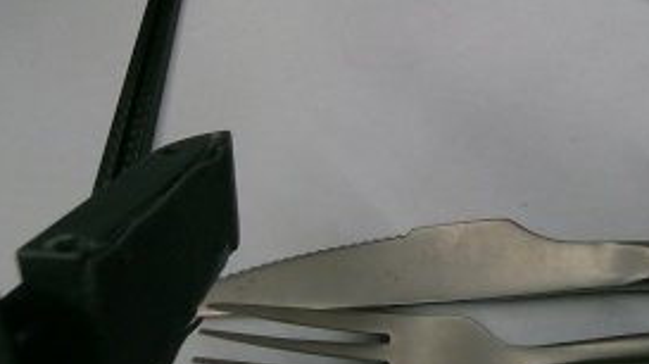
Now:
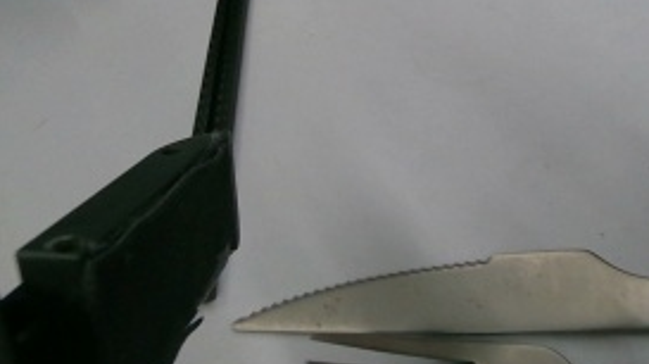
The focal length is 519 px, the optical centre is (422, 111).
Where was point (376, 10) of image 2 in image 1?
[309, 4]
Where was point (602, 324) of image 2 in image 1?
[520, 289]
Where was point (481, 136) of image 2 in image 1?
[406, 117]
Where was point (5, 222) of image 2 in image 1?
out of view
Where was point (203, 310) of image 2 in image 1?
hidden
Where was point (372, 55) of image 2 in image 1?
[301, 46]
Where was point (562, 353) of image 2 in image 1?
[479, 320]
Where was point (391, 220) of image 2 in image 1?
[311, 200]
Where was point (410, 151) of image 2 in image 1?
[334, 133]
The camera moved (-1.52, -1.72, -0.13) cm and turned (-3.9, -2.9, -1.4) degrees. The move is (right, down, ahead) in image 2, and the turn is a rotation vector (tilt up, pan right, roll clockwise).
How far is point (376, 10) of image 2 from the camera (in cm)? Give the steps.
Same point in image 1: (309, 4)
Lens distortion: small
Corrected for the turn = (309, 4) rotated by (3.9, 2.9, 1.4) degrees = (338, -35)
Parallax in y = -35 - 10 = -45 px
Pixels from centre = -35 - 111 = -146 px
Depth = (focal length * move down - pixels from centre * move ahead) / parallax = (519 * (-1.72) - (-146) * (-0.13)) / (-45) = (-892.68 - 18.98) / (-45) = -911.66 / (-45) = 20.3 cm
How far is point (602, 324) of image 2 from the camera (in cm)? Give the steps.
Same point in image 1: (520, 289)
Lens distortion: small
Corrected for the turn = (520, 289) rotated by (3.9, 2.9, 1.4) degrees = (541, 255)
Parallax in y = 255 - 324 = -69 px
Pixels from centre = 255 - 111 = 144 px
Depth = (focal length * move down - pixels from centre * move ahead) / parallax = (519 * (-1.72) - 144 * (-0.13)) / (-69) = (-892.68 - (-18.72)) / (-69) = -873.96 / (-69) = 12.7 cm
